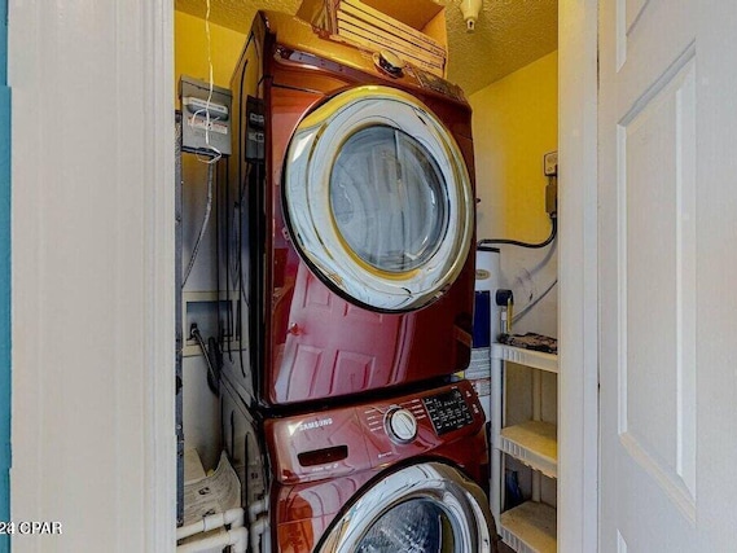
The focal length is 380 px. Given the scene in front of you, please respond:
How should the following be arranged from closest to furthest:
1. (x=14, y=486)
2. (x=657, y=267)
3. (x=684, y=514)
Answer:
1. (x=14, y=486)
2. (x=684, y=514)
3. (x=657, y=267)

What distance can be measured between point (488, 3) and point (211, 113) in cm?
112

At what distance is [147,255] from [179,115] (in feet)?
2.43

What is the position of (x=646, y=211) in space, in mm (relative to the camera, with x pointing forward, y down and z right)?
(651, -114, 491)

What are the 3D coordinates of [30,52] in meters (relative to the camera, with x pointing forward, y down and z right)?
(0.36, -0.21, -0.31)

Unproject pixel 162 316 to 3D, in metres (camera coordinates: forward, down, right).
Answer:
(0.43, 0.04, -0.23)

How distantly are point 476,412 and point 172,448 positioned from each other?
2.85ft

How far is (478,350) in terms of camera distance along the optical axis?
151 centimetres

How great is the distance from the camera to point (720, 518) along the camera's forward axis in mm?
416

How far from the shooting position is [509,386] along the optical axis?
1.78m

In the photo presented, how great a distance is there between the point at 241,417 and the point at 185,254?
0.68 metres

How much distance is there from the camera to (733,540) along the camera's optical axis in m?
0.39

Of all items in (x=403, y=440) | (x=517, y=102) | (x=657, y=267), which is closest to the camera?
(x=657, y=267)

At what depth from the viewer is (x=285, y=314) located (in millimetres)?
861

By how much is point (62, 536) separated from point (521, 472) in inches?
69.1

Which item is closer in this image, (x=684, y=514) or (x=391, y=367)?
(x=684, y=514)

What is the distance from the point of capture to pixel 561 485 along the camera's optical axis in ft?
3.45

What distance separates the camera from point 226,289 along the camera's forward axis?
1.27 m

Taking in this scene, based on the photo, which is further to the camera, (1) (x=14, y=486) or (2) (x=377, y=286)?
(2) (x=377, y=286)

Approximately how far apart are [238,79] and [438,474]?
122 cm

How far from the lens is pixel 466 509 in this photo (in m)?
1.03

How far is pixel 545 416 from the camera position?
162cm

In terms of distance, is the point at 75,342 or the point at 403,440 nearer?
the point at 75,342
